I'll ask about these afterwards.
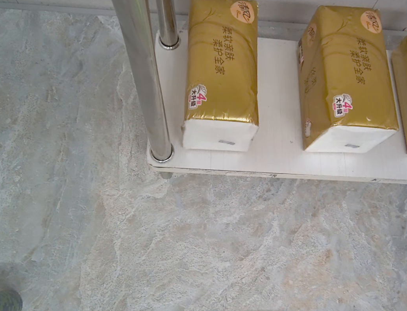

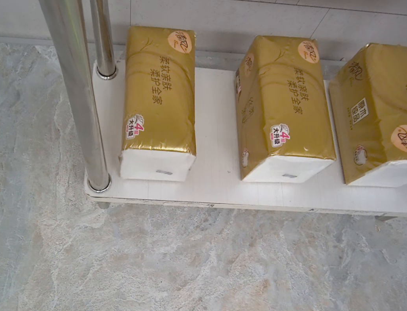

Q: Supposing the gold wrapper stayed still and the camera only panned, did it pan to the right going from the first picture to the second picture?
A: Yes.
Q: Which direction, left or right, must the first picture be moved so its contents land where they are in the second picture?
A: Left.
